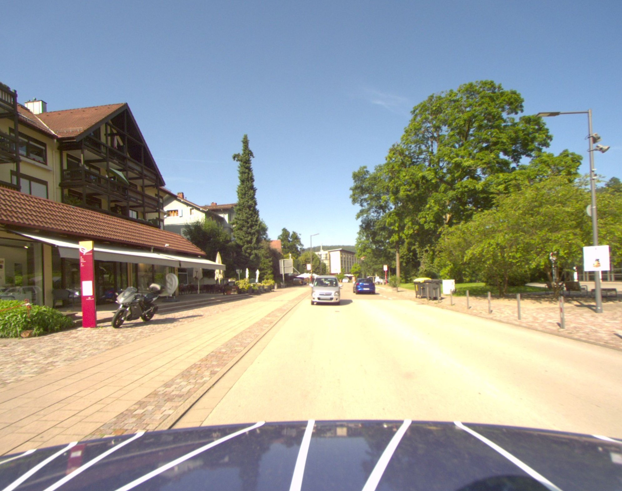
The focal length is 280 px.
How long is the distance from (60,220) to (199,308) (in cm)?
686

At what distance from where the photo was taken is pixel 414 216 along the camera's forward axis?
32.3 meters

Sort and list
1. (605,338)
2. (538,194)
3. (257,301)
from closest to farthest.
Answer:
(605,338) < (538,194) < (257,301)

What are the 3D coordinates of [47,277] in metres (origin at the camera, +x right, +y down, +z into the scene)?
(-10.59, 1.30, 11.37)

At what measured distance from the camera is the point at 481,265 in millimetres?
15973

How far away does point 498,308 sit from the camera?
518 inches

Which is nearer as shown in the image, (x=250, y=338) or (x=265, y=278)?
(x=250, y=338)

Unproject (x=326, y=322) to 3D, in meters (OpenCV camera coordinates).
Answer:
(0.55, 2.91, 10.42)

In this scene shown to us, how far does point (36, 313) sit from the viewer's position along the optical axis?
7.70m

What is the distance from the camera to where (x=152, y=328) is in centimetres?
901

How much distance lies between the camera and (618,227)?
38.8ft

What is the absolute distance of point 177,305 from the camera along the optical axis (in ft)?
45.3

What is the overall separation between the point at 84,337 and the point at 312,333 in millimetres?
6311

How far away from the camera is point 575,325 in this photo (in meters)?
8.60

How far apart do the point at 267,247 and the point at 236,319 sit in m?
35.5

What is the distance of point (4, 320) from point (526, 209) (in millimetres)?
18373

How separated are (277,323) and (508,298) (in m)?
15.6

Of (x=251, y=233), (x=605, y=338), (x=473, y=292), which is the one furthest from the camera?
(x=251, y=233)

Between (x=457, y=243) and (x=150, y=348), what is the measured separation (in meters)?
17.6

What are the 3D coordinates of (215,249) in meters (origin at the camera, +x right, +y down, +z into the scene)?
(-12.41, 0.72, 36.95)

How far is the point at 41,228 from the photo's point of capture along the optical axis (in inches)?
399

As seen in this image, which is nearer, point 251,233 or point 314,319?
point 314,319
